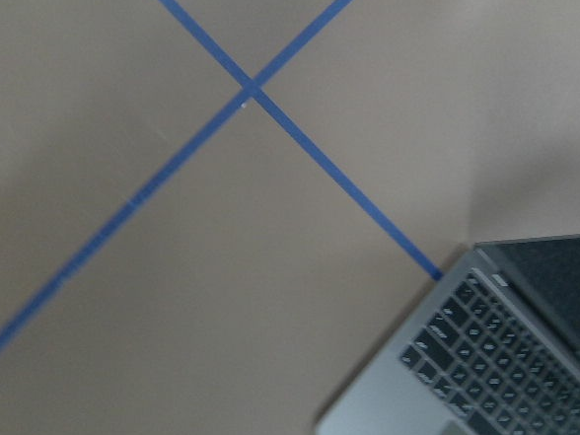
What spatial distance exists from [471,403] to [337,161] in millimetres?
227

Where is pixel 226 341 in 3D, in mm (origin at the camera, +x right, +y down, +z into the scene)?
(-50, 98, 363)

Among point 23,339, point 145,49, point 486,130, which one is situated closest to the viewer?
point 23,339

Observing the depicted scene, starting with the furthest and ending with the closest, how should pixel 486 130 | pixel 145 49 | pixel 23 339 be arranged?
pixel 486 130 > pixel 145 49 > pixel 23 339

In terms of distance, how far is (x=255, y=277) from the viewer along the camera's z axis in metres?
0.370

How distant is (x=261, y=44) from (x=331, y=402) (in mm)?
301

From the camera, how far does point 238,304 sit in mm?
367

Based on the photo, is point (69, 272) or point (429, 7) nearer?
point (69, 272)

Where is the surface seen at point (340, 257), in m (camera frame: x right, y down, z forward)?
(0.042, 0.033, 0.379)

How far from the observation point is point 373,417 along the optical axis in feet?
1.209

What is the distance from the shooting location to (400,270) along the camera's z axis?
15.13 inches

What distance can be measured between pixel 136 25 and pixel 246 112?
11.6 cm

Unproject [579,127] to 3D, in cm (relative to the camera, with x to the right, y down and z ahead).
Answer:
(26.1, -8.1, 41.4)

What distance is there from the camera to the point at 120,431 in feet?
1.145

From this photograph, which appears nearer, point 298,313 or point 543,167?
point 298,313

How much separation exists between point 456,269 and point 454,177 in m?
0.079

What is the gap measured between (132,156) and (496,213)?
31.0 centimetres

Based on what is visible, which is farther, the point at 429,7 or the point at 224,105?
the point at 429,7

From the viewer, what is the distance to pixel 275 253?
14.70 inches

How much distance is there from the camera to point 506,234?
1.303 feet

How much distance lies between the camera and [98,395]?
1.147ft

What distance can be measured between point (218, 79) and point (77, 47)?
11.6 cm

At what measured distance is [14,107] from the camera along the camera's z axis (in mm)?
359
